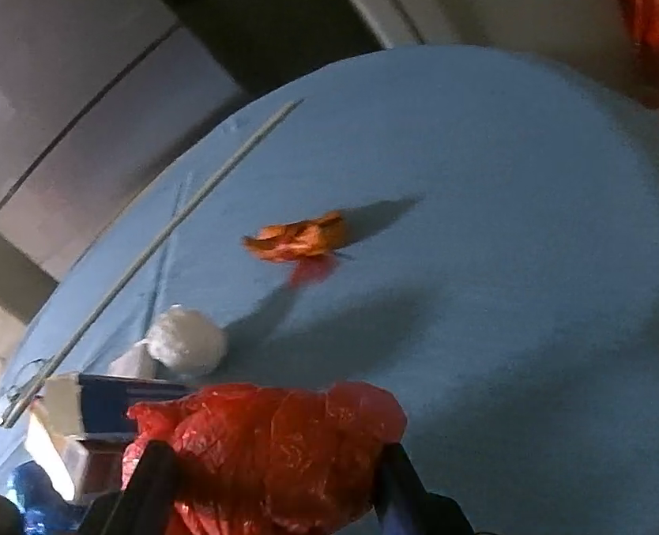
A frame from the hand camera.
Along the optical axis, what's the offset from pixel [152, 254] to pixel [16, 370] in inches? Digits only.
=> 3.3
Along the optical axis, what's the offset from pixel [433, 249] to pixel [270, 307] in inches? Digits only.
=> 2.2
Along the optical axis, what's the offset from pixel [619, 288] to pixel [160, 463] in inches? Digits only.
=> -4.0
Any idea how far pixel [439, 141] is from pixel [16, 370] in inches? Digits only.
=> 26.9
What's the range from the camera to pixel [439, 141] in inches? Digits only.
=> 14.1
